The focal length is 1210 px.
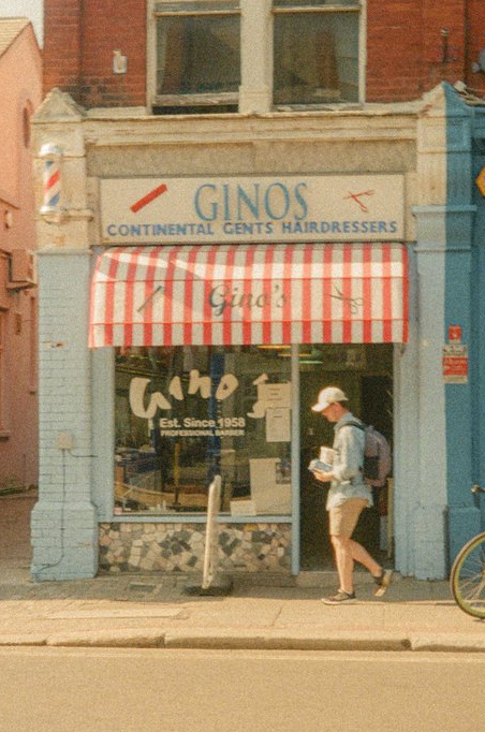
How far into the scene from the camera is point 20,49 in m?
24.6

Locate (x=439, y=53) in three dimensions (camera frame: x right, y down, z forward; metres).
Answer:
(2.04, -3.25, 12.48)

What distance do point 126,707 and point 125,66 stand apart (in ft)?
25.2

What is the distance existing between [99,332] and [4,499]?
997 cm

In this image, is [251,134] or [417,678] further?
[251,134]

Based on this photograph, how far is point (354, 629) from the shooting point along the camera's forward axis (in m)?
9.89

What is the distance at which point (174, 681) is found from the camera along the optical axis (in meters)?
8.35

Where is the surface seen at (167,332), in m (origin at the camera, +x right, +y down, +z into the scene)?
(-0.75, -0.34, 12.24)

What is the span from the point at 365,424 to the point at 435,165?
2.81 m

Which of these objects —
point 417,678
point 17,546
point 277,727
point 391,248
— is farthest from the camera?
point 17,546

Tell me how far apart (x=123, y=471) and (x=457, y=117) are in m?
5.08

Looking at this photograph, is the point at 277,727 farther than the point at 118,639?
No

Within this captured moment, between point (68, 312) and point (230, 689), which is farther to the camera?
point (68, 312)

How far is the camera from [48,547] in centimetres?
1275

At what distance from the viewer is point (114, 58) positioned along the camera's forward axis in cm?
1302

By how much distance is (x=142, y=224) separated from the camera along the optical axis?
12833 millimetres

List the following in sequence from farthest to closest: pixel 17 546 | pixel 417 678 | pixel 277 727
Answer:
pixel 17 546, pixel 417 678, pixel 277 727

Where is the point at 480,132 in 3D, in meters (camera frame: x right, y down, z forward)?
(2.44, -2.39, 12.32)

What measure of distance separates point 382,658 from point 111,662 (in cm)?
202

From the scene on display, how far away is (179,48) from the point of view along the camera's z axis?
13.2m

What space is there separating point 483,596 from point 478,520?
1797 millimetres

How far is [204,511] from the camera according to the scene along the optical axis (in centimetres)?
1281

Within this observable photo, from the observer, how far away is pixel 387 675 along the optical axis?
8.48 metres
